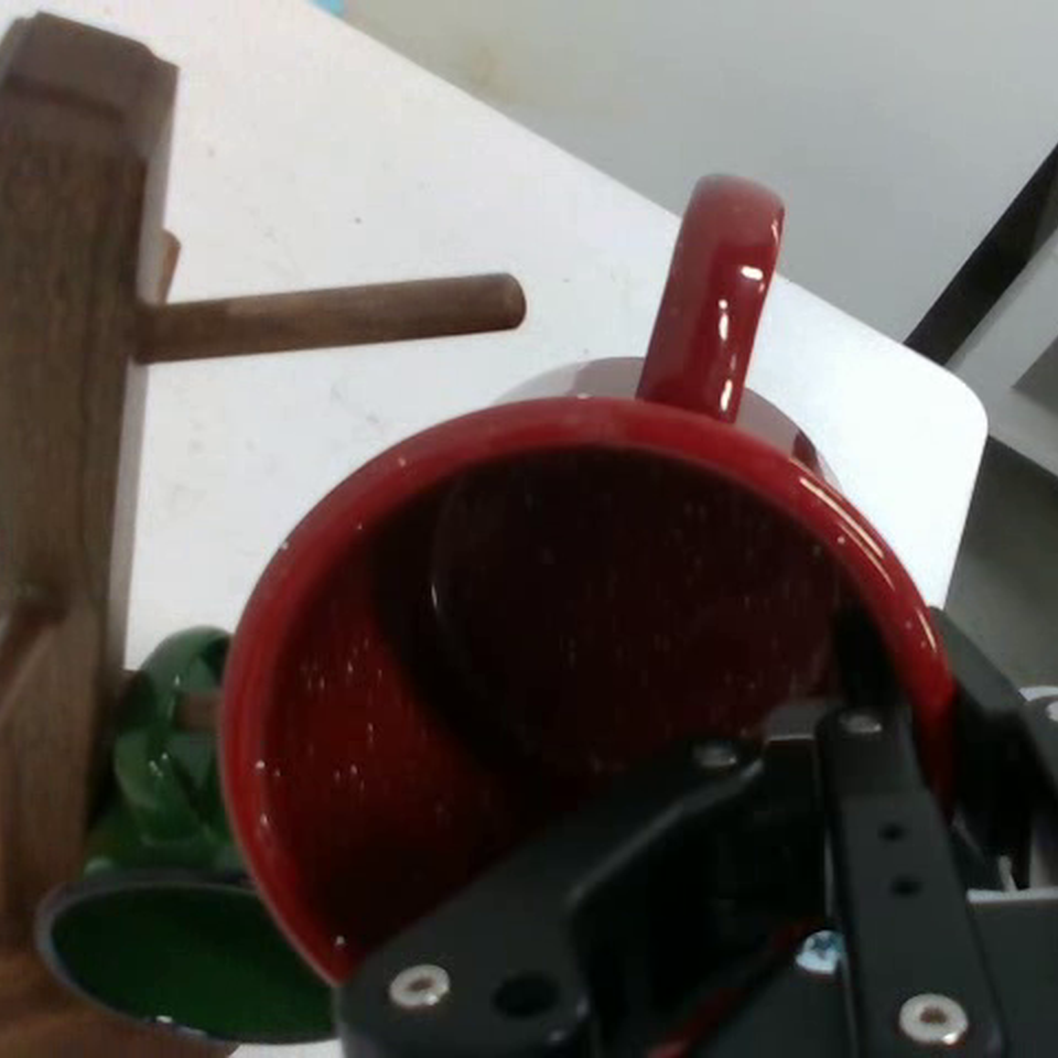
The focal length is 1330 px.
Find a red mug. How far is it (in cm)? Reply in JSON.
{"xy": [563, 585], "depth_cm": 23.0}
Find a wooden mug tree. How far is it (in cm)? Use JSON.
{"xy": [78, 252], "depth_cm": 17.9}
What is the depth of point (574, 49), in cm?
104.5
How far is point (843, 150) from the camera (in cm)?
107.6
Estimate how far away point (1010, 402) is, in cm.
127.9
